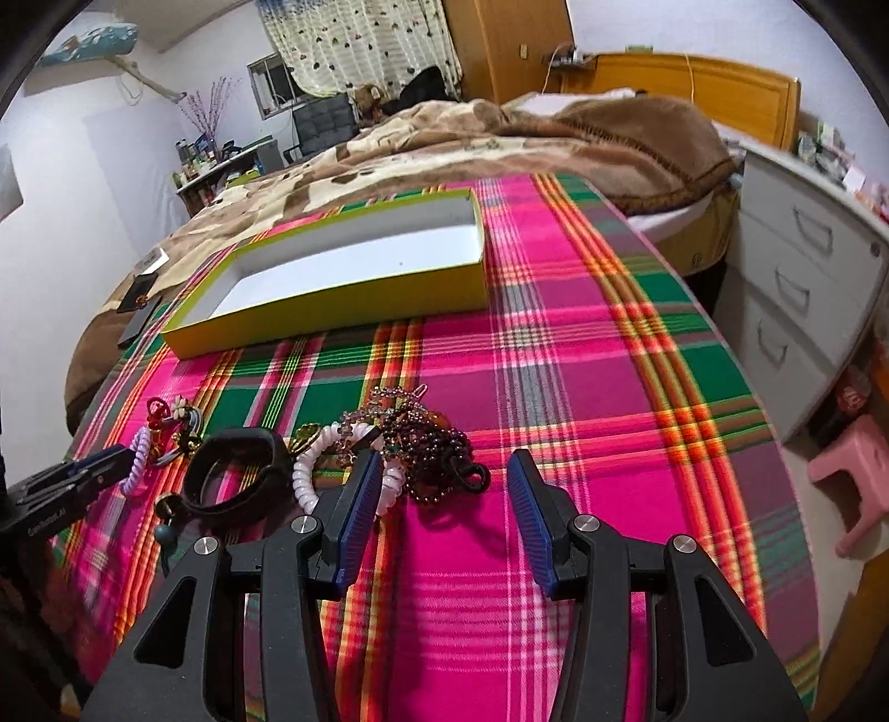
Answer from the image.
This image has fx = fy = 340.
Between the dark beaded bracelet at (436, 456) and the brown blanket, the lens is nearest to the dark beaded bracelet.
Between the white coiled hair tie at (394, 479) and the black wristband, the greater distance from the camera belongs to the black wristband.
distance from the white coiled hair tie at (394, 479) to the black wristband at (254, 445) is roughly 7.8 cm
